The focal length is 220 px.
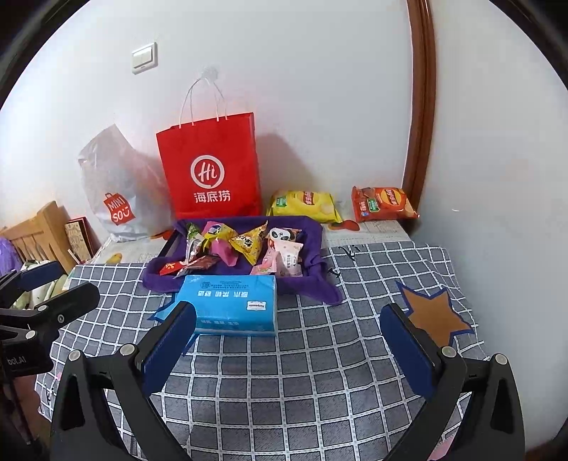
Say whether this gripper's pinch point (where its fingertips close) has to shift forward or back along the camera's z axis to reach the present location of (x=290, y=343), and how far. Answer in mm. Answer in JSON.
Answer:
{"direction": "forward", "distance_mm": 173}

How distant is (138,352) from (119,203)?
563mm

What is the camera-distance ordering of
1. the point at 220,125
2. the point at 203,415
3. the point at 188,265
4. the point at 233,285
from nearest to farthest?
the point at 203,415 < the point at 233,285 < the point at 188,265 < the point at 220,125

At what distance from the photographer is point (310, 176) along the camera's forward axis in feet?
2.041

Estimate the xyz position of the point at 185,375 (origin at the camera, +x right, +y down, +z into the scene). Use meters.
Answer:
(-0.150, 0.196, 0.249)

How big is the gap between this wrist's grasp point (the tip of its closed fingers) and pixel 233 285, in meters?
0.208

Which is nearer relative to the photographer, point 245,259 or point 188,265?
point 188,265

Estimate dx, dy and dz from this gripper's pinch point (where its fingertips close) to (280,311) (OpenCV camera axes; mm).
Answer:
(-14, 80, 220)

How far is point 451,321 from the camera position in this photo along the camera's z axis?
0.956 ft

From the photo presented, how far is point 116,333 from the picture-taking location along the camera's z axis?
0.936 ft

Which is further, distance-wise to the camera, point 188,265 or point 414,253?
point 414,253

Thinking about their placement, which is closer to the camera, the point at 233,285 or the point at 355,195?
the point at 233,285

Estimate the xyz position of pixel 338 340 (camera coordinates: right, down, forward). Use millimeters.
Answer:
(76, 149, 301)

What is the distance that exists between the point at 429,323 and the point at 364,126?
1.732 feet

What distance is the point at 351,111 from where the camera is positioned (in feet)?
1.681

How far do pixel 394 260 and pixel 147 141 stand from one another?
0.743 m

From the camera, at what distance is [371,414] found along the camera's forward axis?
201 mm

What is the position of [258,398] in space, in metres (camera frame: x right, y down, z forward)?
(-0.039, 0.201, 0.227)

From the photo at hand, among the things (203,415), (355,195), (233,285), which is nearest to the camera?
(203,415)

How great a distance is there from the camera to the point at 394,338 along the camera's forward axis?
8.8cm

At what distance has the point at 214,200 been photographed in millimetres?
511

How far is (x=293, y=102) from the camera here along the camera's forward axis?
49.6 cm

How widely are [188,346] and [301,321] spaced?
0.188 m

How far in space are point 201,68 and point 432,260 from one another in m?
0.766

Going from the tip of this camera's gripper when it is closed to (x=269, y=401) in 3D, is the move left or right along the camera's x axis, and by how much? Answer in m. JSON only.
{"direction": "left", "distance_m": 0.026}

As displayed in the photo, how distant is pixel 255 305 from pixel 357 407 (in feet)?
0.659

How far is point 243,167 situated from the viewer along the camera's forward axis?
0.461 metres
